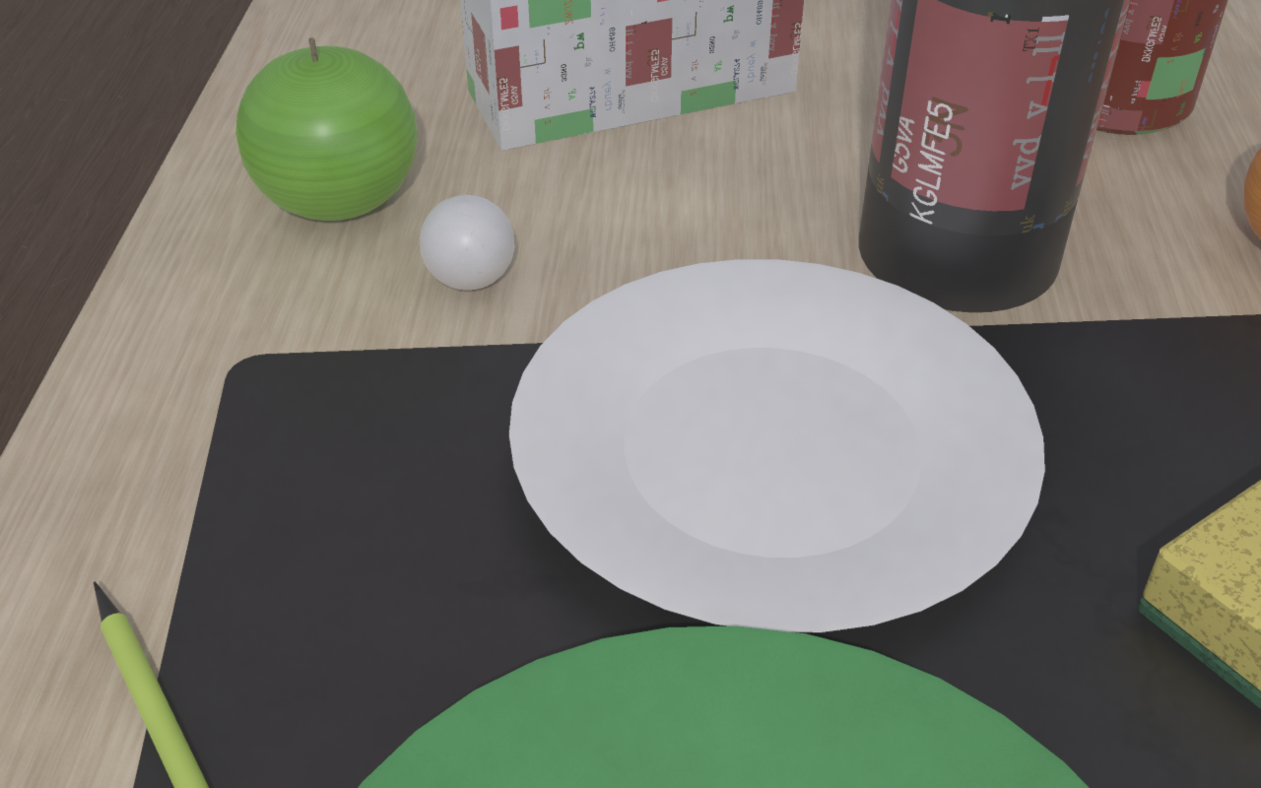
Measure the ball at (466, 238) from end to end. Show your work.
True size: about 3.9 cm
Opposite edges: (466, 195), (466, 290)
Apparent size = 290 - 195 = 95 px
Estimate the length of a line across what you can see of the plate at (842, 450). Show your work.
True size: about 19.2 cm
Opposite edges: (510, 419), (1044, 470)
Apparent size = sqrt((1044 - 510)^2 + (470 - 419)^2) = 536 px
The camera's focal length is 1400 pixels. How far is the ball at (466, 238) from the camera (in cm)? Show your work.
Distance from the camera = focal length * true size / apparent size = 1400 * 3.9 / 95 = 57.5 cm
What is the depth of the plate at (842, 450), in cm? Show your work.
Distance from the camera = focal length * true size / apparent size = 1400 * 19.2 / 536 = 50.1 cm
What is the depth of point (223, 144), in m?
0.682
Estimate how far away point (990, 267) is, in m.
0.571
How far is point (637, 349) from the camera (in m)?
0.553
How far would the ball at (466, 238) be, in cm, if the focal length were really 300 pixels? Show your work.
Distance from the camera = focal length * true size / apparent size = 300 * 3.9 / 95 = 12.3 cm
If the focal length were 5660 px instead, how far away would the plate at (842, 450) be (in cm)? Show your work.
Distance from the camera = focal length * true size / apparent size = 5660 * 19.2 / 536 = 202.7 cm
